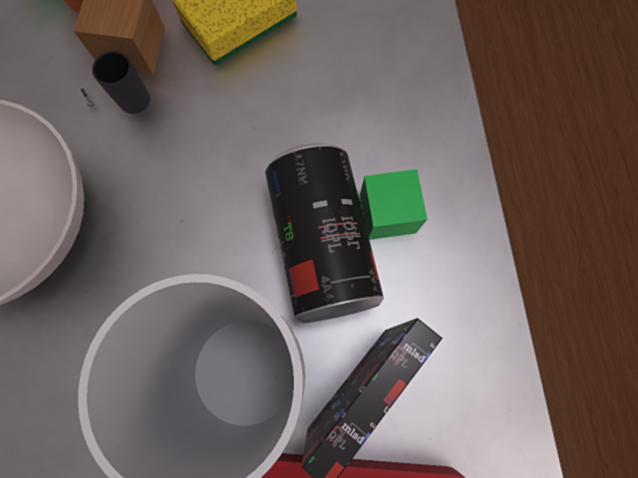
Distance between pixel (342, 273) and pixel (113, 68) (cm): 26.2 cm
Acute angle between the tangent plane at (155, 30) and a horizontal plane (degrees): 90 deg
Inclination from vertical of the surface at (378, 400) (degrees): 90 deg
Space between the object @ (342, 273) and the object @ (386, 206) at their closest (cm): 0.4 cm
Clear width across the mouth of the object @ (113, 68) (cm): 2.7 cm
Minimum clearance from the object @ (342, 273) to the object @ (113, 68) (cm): 13.3 cm
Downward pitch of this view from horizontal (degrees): 76 deg
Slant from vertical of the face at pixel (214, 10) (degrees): 90 deg
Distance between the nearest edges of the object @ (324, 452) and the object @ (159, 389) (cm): 1.4 cm
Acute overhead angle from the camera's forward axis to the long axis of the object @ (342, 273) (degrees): 13 deg
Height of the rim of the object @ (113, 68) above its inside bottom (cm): 4.0 cm
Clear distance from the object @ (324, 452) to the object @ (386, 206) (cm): 7.4 cm
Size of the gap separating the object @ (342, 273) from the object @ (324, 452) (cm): 1.8 cm
